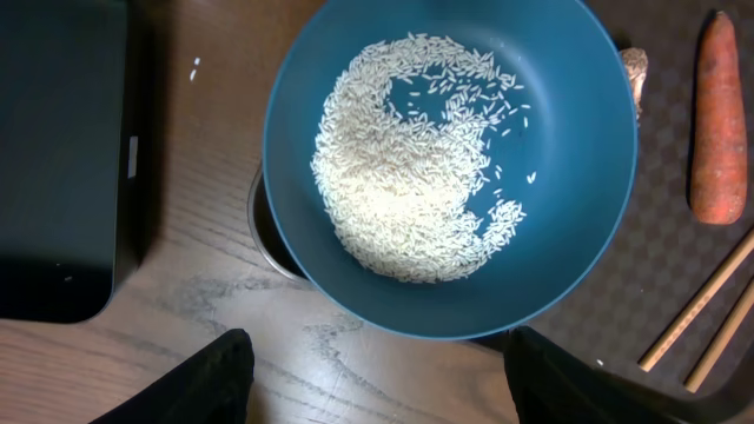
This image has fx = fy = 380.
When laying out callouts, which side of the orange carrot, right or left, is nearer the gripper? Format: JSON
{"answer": "left"}
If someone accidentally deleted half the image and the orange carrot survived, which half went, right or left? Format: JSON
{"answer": "left"}
